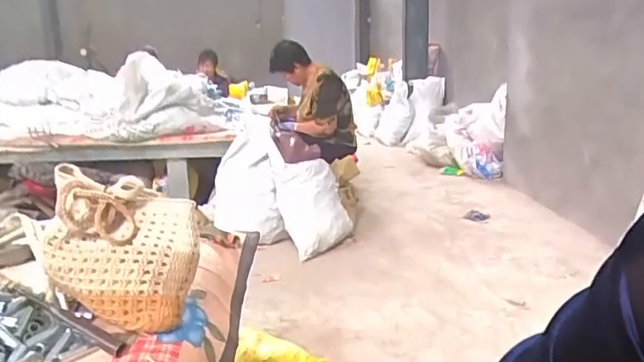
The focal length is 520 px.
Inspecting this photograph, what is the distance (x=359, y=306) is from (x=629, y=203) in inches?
51.83

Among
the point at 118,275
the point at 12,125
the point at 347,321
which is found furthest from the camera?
the point at 12,125

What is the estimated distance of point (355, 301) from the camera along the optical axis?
186.0 cm

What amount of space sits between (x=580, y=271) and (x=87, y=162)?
7.404 feet

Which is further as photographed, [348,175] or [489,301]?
[348,175]

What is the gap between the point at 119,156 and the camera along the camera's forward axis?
7.902ft

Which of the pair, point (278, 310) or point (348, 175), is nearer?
point (278, 310)

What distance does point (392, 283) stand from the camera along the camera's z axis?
2017 mm

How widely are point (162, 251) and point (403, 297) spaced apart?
55.62 inches

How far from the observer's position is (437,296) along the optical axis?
76.33 inches

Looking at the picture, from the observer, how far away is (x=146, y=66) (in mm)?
2316

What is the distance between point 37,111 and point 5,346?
2348 mm

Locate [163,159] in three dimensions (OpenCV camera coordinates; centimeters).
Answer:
(-75.5, -10.3, 246.3)

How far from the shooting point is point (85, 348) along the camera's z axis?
0.569 m

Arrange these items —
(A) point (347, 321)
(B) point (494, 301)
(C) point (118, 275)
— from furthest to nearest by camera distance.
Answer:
(B) point (494, 301), (A) point (347, 321), (C) point (118, 275)

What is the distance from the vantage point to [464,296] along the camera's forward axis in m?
1.942

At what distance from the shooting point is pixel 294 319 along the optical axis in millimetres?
1717

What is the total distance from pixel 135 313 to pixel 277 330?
1.144 m

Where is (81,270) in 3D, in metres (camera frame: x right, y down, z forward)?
(-0.284, 0.106, 0.609)

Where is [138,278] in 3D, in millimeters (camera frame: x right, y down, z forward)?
(-213, 113, 602)

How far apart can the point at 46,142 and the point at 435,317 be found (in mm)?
1836

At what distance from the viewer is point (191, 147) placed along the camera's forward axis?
2.476 meters
